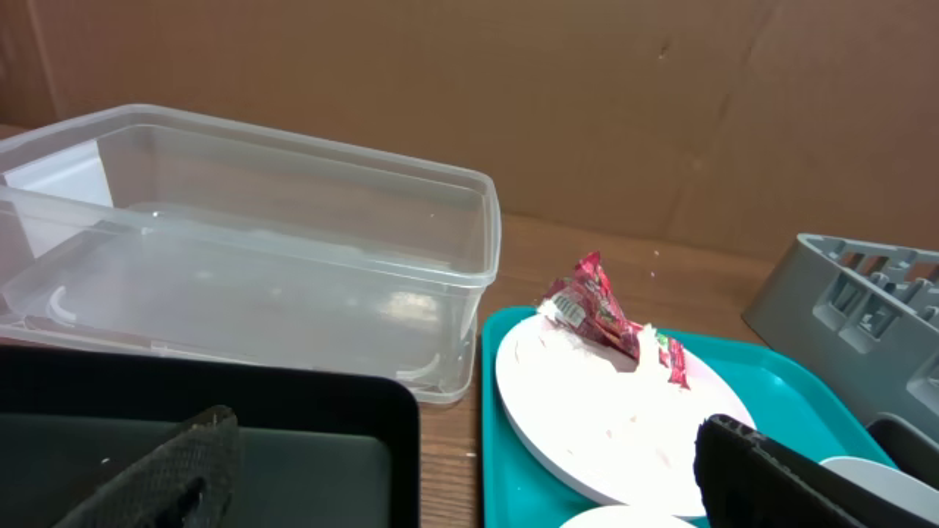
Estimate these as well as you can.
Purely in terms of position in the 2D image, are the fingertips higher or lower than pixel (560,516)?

The fingertips are higher in the 2D image.

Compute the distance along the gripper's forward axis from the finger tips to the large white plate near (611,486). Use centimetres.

For the fingertips to be even with the large white plate near (611,486), the arm must advance 12.6 cm.

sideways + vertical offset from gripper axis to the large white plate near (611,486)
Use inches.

The alignment correction needed for the large white plate near (611,486) in the end effector's frame is 3.3 in to the right and 6.7 in down.

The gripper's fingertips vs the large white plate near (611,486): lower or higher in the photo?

In the photo, the gripper's fingertips appear higher than the large white plate near (611,486).

